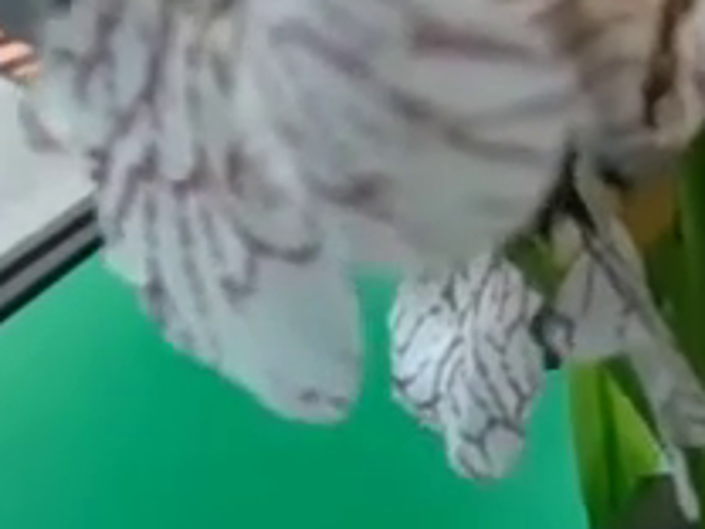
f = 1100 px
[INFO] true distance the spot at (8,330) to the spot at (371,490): 14.6 centimetres
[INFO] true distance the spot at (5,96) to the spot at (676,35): 203.4 centimetres
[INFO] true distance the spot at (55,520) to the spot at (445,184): 33.4 centimetres
